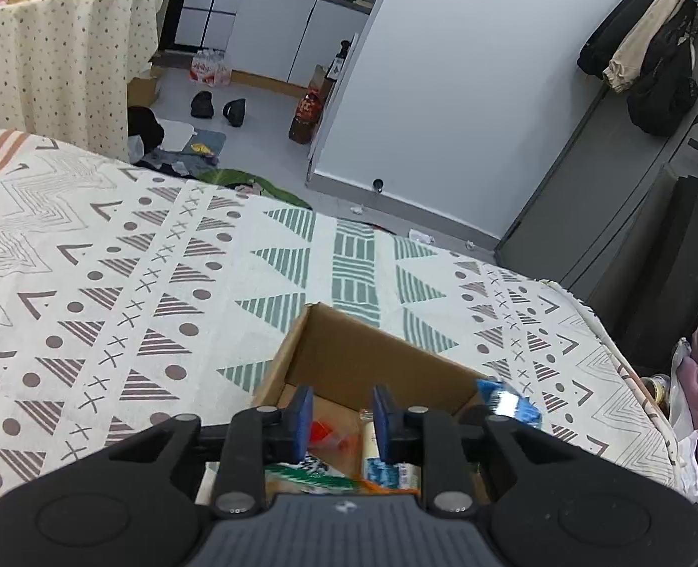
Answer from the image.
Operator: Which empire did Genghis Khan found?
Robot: The Mongol Empire
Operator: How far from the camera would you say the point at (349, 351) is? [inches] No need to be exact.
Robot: Depth: 11 inches.
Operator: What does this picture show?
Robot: A black robotic gripper is held over a box of packaged items on a patterned cloth in a lived-in room.
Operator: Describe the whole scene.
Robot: A black gripper with two fingers reaches toward an open container holding several packaged items, set on a surface covered with a patterned cloth. Behind it is a room with a pale floor, a white wall or door, and some dark bags or clothes hanging at the upper right. Shoes and other belongings are scattered on the floor in the background.
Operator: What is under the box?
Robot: A patterned cloth
